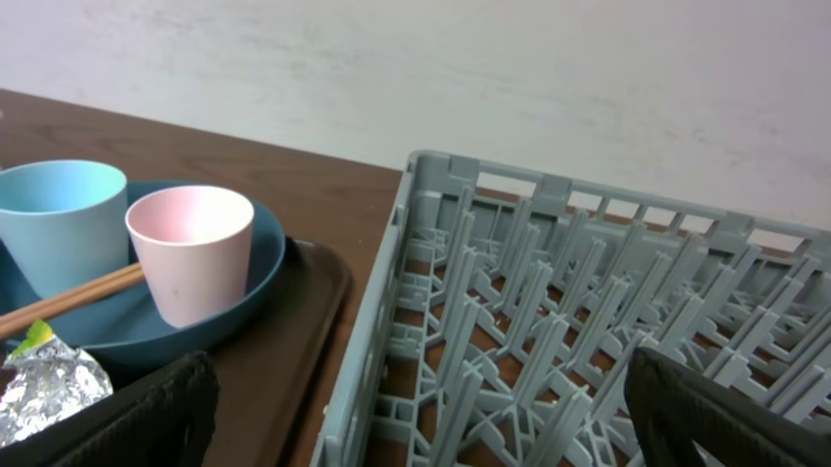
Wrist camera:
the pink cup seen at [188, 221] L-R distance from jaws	162 mm to the left
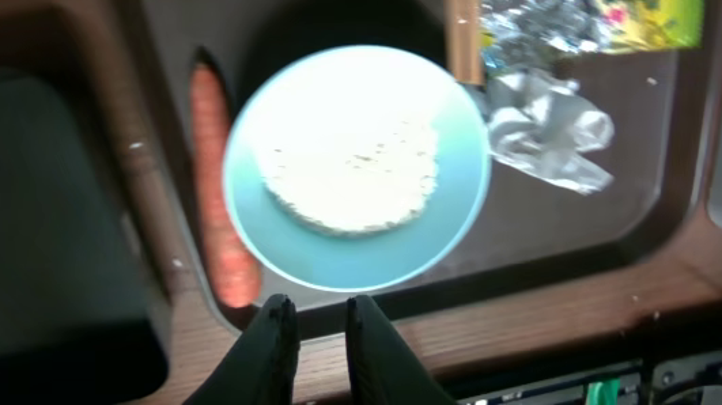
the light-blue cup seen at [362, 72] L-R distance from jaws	23 mm to the right
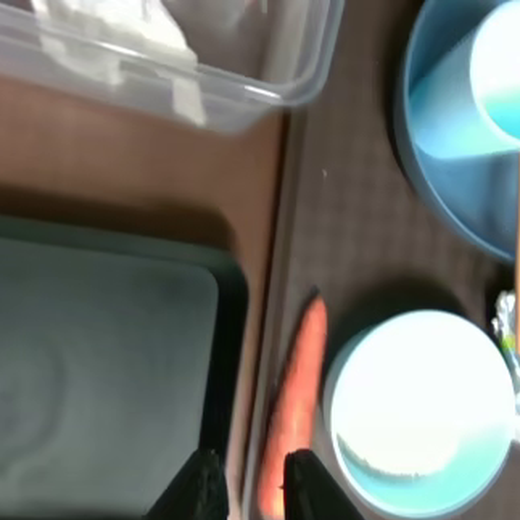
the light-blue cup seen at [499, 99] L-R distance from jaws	149 mm to the right
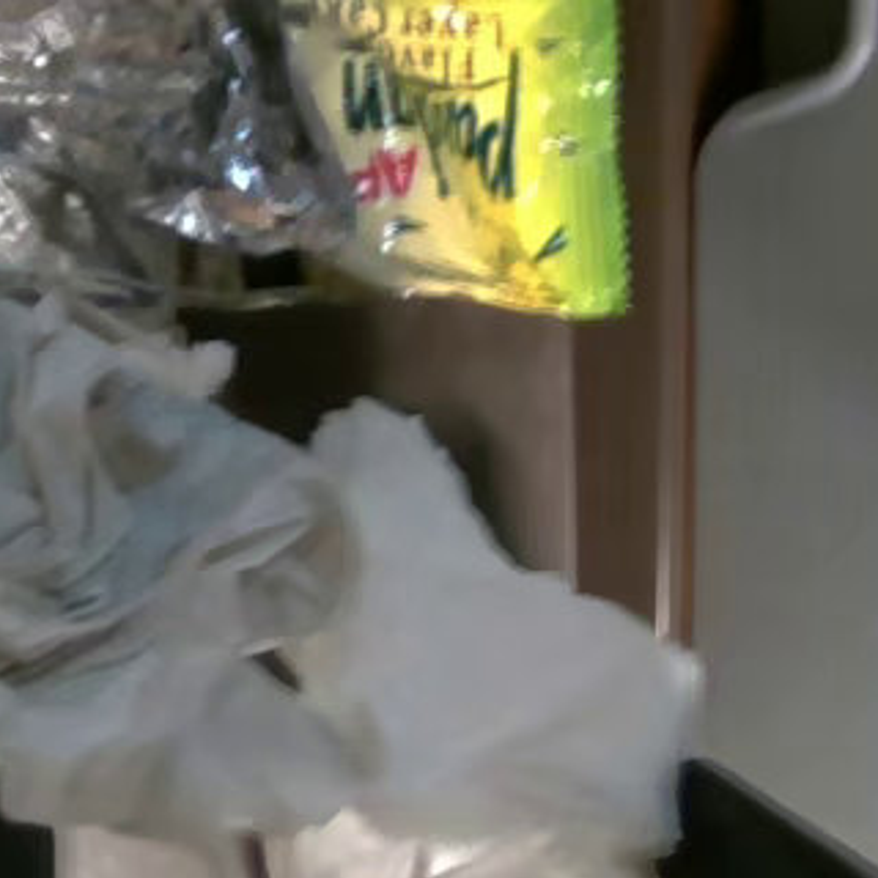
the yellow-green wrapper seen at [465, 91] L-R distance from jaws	20 mm to the right
